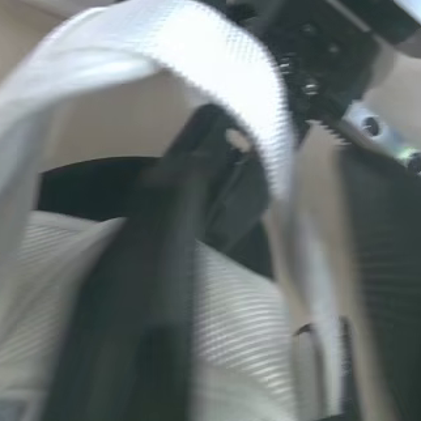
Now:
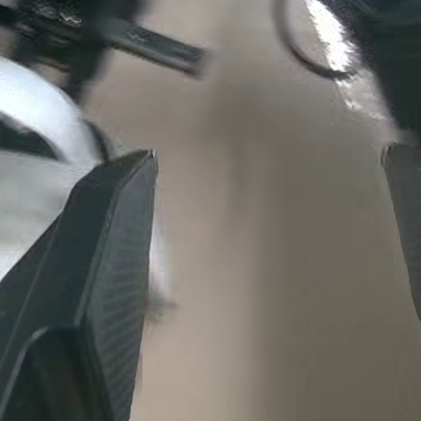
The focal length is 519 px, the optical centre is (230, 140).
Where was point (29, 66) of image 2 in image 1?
[217, 127]
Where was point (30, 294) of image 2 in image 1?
on the gripper
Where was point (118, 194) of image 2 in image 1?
on the gripper
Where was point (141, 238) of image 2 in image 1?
on the gripper
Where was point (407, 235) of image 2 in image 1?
on the gripper
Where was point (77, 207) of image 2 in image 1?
on the gripper
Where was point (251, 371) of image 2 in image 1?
out of view
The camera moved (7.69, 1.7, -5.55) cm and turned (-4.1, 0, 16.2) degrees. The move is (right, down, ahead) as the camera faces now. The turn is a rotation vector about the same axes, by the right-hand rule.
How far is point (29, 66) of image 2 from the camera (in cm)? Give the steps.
Same point in image 1: (217, 127)
Lens distortion: small
Corrected for the turn = (217, 127) rotated by (4.1, 0, -16.2) degrees = (209, 94)
Parallax in x = 209 − 29 = 180 px
Pixels from centre = 209 − 230 = -21 px
Depth = (focal length × move right − pixels from centre × move ahead) ÷ parallax = (519 × 7.69 − (-21) × (-5.55)) ÷ 180 = (3991.11 − 116.55) ÷ 180 = 3874.56 ÷ 180 = 21.5 cm
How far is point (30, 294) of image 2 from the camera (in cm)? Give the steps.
Same point in image 1: it moves with the camera, so can't triangulate
Depth by eye ≈ 6.2 cm
